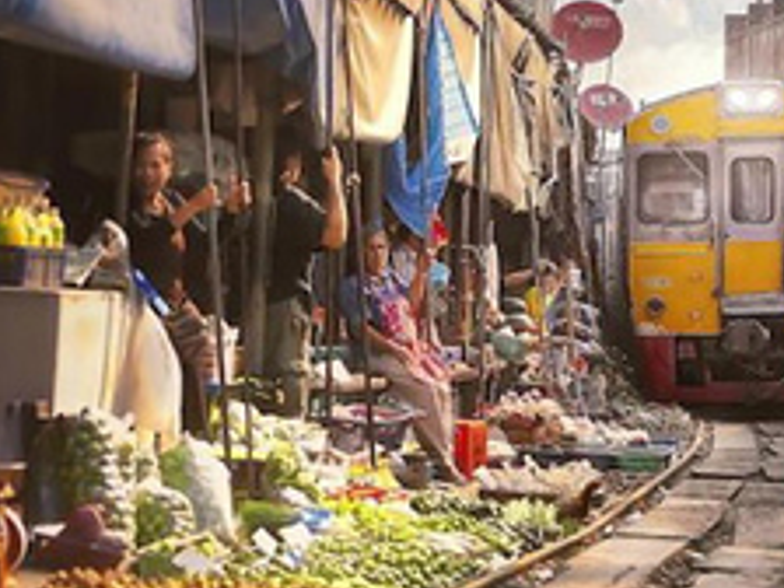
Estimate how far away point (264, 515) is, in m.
7.984
